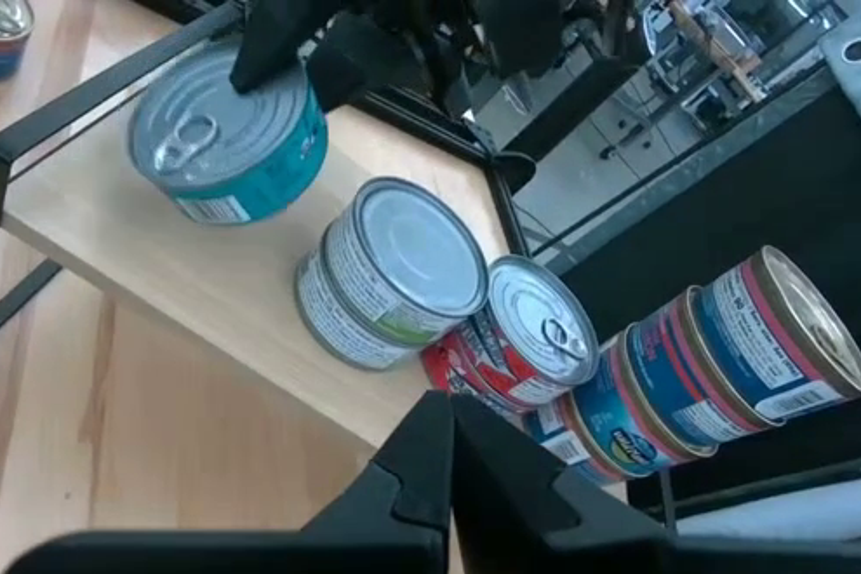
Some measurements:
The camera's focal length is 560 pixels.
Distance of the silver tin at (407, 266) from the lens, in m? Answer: The silver tin at (407, 266) sits about 0.266 meters away.
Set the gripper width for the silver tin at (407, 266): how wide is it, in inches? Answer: Best guess: 2.9 inches.
